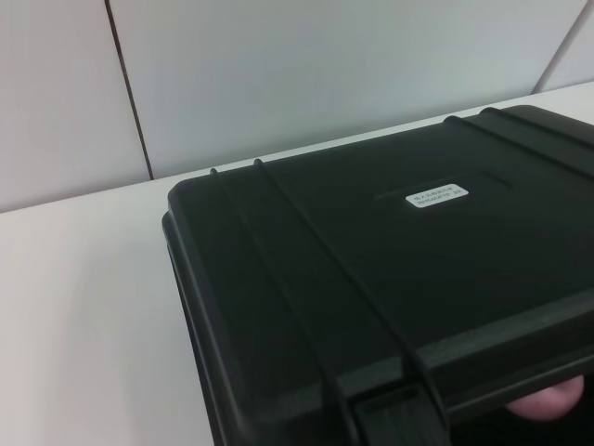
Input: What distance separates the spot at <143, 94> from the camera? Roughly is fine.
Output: That's 39 cm.
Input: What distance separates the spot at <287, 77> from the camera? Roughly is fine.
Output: That's 43 cm.
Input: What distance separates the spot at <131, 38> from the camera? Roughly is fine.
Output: That's 35 cm.
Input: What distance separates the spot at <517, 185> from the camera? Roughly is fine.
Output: That's 31 cm.
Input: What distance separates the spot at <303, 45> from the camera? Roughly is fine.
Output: That's 41 cm.
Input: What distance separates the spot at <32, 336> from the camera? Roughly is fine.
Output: That's 35 cm.
